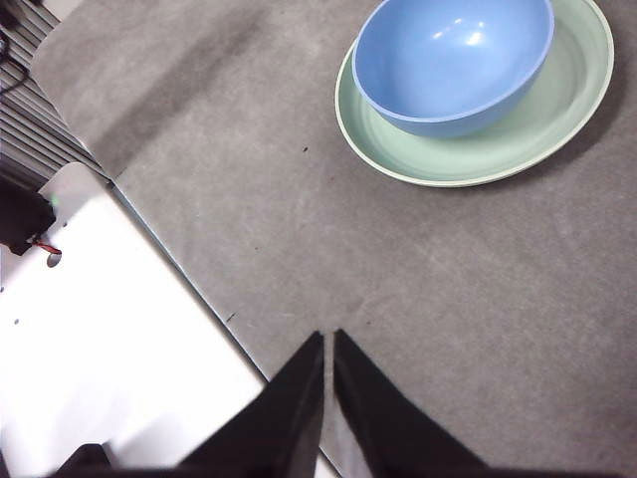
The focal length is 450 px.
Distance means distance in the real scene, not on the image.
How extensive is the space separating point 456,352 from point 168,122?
14.52 inches

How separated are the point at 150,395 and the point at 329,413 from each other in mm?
152

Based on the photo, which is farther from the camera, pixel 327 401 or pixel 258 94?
pixel 258 94

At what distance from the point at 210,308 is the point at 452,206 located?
0.688 ft

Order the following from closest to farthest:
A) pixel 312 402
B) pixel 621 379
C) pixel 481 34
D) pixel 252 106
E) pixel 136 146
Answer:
pixel 312 402, pixel 621 379, pixel 481 34, pixel 252 106, pixel 136 146

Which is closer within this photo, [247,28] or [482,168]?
[482,168]

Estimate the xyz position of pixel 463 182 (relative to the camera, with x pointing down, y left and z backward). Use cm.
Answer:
(-3.8, -9.4, -30.7)

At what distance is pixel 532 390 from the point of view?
0.266 m

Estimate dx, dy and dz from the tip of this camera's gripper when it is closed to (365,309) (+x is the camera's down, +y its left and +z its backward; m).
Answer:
(0.022, -0.027, -0.199)

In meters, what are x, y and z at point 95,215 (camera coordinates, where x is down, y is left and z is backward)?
(-0.023, 0.237, -0.463)

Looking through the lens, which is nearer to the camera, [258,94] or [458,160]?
[458,160]

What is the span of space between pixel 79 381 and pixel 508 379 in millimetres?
346

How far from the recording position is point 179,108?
47.9 centimetres

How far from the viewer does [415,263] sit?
0.321 metres

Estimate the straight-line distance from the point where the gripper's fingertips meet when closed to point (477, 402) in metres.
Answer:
0.190

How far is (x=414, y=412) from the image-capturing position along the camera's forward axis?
0.265ft

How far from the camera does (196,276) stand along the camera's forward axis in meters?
0.387

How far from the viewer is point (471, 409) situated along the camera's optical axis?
0.274 m

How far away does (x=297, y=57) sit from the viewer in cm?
44.4

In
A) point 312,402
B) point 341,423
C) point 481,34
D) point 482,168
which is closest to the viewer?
point 312,402

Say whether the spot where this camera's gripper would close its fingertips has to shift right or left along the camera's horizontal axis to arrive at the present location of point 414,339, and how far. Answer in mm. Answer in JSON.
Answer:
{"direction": "right", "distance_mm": 58}

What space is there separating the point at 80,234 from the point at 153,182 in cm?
9.4

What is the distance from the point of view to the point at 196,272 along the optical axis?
0.389 meters

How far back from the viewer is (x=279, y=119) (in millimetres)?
422

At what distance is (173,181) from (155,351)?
6.46 inches

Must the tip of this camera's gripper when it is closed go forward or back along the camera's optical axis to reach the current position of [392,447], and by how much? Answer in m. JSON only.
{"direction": "back", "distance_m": 0.053}

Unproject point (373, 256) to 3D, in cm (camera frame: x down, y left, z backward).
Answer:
(1.4, -3.5, -33.5)
